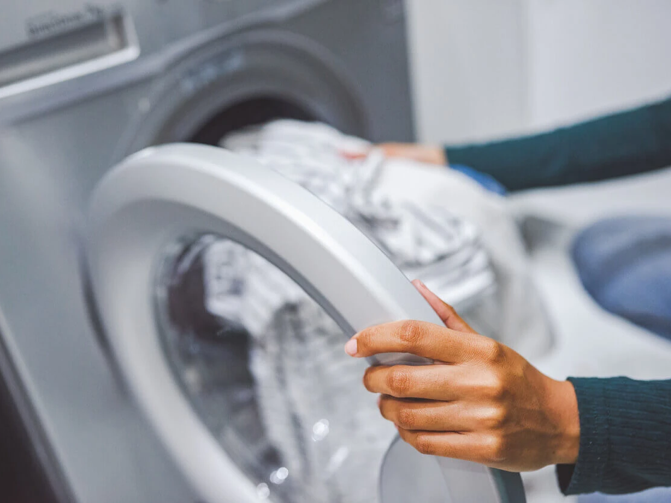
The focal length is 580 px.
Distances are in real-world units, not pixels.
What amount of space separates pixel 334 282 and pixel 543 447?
163 mm

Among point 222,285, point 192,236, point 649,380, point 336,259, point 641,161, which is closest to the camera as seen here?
point 336,259

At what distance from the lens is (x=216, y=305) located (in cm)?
59

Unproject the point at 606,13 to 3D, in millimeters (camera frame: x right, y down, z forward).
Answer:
(430, -378, 929)

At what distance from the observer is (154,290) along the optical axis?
0.56m

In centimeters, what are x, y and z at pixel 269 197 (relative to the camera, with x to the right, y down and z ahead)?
(-4, -3, 34)

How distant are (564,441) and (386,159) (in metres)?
0.35

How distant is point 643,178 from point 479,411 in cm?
85

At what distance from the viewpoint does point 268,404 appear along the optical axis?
64cm

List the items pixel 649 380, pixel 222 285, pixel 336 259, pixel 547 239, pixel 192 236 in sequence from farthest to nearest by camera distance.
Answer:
pixel 547 239 → pixel 222 285 → pixel 192 236 → pixel 649 380 → pixel 336 259

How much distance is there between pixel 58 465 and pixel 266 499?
0.22m

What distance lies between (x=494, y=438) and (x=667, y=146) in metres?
0.53

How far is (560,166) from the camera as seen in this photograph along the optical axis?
2.38 ft

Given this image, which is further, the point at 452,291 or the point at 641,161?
the point at 641,161

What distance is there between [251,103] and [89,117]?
24cm

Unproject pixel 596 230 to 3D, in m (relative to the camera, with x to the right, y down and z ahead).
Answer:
(0.41, -0.03, 0.92)

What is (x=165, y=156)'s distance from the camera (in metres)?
0.40

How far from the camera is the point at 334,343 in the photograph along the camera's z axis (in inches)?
21.6

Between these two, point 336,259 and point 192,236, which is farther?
point 192,236

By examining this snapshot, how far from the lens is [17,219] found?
502 mm

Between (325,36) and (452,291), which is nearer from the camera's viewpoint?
(452,291)

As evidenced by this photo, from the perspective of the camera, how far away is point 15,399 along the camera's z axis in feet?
1.84

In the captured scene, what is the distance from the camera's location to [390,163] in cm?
62
